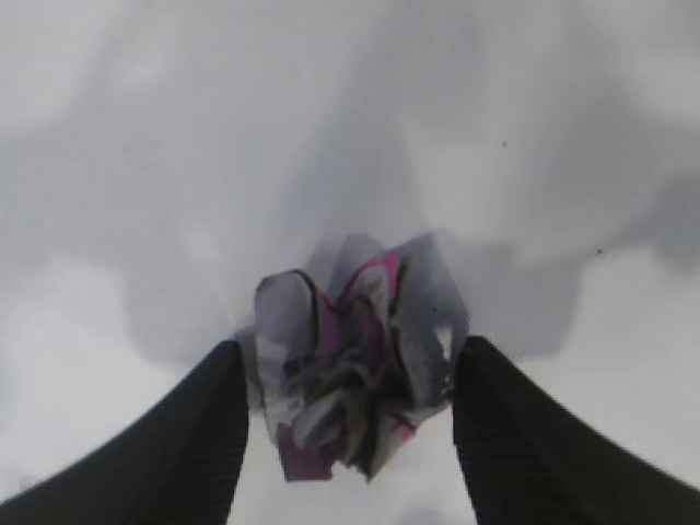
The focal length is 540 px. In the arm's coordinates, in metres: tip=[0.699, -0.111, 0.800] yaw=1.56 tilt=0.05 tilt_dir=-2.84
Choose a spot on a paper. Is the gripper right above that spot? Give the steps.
Paper: pixel (351, 385)
Spot straight below the gripper: (346, 354)
Error right in the image ≈ 0.001 m
Error up in the image ≈ 0.009 m, ignoring height (the point only appears below the landing spot because of the viewpoint)
Image right, in the arm's axes = (cos(yaw), sin(yaw)) = (cos(1.56), sin(1.56)) = (0.011, 1.000)
Image up, in the arm's axes = (-sin(yaw), cos(yaw)) = (-1.000, 0.011)
Move = error right × image right + error up × image up = 0.001 × (0.011, 1.000) + 0.009 × (-1.000, 0.011) = (-0.009, 0.001) m
Goal = tip + move = (0.699, -0.111) + (-0.009, 0.001) = (0.690, -0.110) m
Distance to move = √((-0.009)² + 0.001²) = 0.009 m
Lined up (within 0.02 m)? 0.009 < 0.02, so yes
